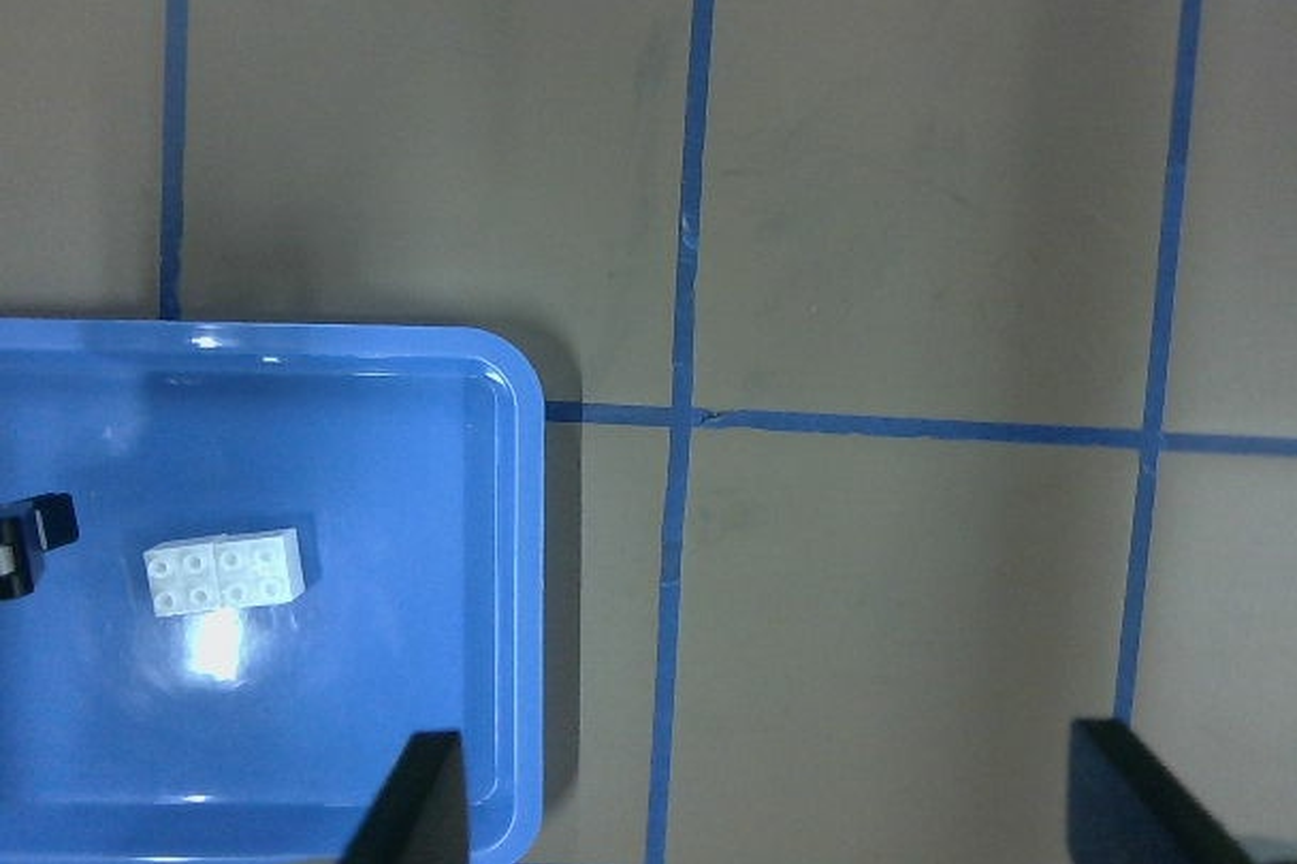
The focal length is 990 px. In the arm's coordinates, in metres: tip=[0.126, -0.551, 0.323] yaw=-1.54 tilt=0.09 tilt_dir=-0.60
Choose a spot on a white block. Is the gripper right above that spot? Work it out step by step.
White block: pixel (225, 570)
Going straight down, the gripper lands at: (678, 482)
Error right in the picture ≈ -0.212 m
Error up in the picture ≈ -0.031 m
Picture right, in the arm's axes = (cos(yaw), sin(yaw)) = (cos(-1.54), sin(-1.54)) = (0.031, -1.000)
Picture up, in the arm's axes = (-sin(yaw), cos(yaw)) = (1.000, 0.031)
Move = error right × picture right + error up × picture up = -0.212 × (0.031, -1.000) + (-0.031) × (1.000, 0.031) = (-0.038, 0.211) m
Goal = tip + move = (0.126, -0.551) + (-0.038, 0.211) = (0.088, -0.340) m
Distance to move = √((-0.038)² + 0.211²) = 0.214 m
Lined up (within 0.02 m)? 0.214 ≥ 0.02, so no
